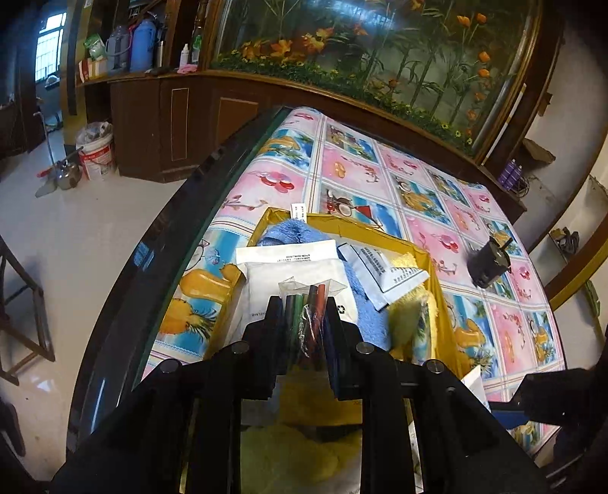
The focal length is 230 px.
What's the camera depth reading for the spot at pixel x=402, y=343 in centimetres? Just the number.
=> 15
Which is closer to the camera if you compare the spot at pixel x=449, y=123 and the spot at pixel x=269, y=132?
=> spot at pixel x=269, y=132
Quick one: the spot at pixel x=184, y=186 or the spot at pixel x=193, y=315, which is farther out from the camera?
=> spot at pixel x=184, y=186
the depth at the spot at pixel x=301, y=322 in centimetres? Just the number.
=> 11
In this picture, how far from the camera is the spot at pixel x=311, y=399 in centimetres? Just the number.
=> 11
